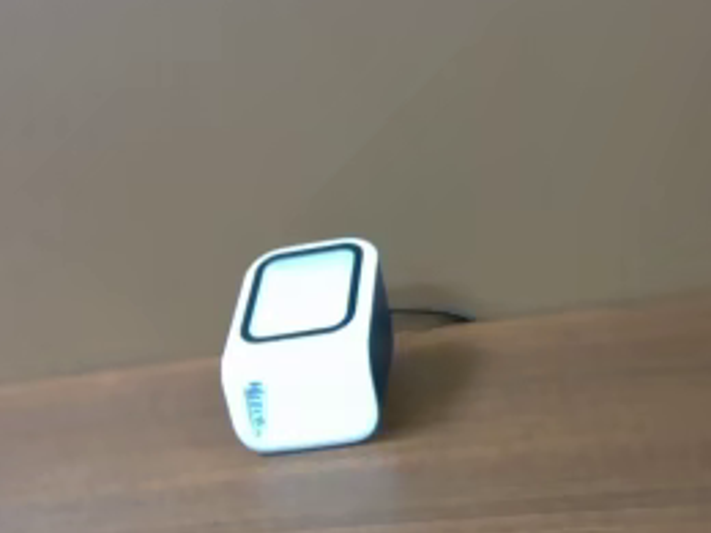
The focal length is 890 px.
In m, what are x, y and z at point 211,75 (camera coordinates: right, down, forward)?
(-0.091, -0.124, 0.610)

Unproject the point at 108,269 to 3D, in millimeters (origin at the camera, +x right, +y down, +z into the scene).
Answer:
(-180, 4, 685)

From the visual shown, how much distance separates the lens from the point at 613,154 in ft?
1.847

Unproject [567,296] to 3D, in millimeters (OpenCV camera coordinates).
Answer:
(148, 21, 607)

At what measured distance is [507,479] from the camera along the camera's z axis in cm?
43.9

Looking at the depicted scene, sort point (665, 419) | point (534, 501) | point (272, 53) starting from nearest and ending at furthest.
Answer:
point (534, 501) → point (665, 419) → point (272, 53)

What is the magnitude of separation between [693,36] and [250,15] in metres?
0.275

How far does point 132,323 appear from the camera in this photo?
2.291 ft

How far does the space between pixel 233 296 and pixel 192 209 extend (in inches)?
2.75

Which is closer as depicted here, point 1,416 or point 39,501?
point 39,501

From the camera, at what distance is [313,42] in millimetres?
585

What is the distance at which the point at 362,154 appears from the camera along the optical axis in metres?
0.605

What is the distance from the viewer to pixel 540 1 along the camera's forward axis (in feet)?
1.776

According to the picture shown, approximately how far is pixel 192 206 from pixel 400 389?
204mm

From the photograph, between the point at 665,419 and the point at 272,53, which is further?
the point at 272,53

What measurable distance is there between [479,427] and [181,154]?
289mm

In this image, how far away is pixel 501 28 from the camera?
55.2 centimetres

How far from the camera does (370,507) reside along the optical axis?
0.448 m

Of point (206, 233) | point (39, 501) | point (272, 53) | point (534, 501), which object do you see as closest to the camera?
point (534, 501)

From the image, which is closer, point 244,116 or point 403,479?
point 403,479

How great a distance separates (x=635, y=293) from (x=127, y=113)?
36.7cm

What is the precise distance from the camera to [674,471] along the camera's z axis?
407mm

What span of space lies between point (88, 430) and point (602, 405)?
1.146 feet
